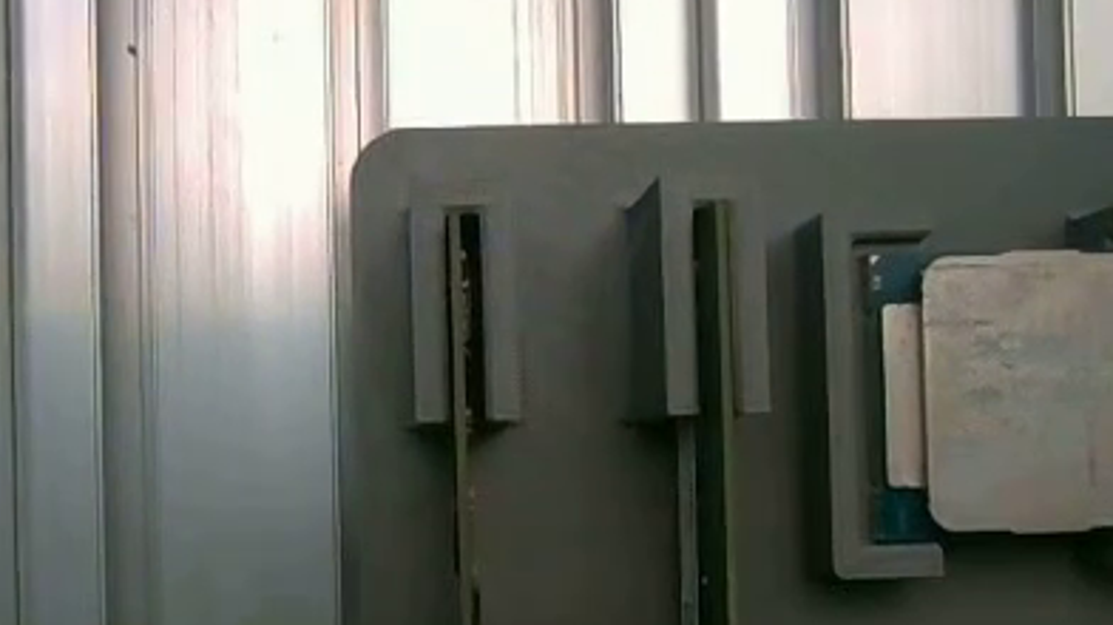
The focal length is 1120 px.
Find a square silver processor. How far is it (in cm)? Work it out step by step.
Pixel: (1054, 348)
Edges: (1054, 251), (1054, 532)
Size in pixels = 532 − 251 = 281 px
Actual size ≈ 4.3 cm
Distance from the camera = focal length × actual size ÷ size in pixels = 1120 × 4.3 ÷ 281 = 17.1 cm
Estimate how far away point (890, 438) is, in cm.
17.2
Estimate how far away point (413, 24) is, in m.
0.192
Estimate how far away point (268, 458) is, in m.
0.189
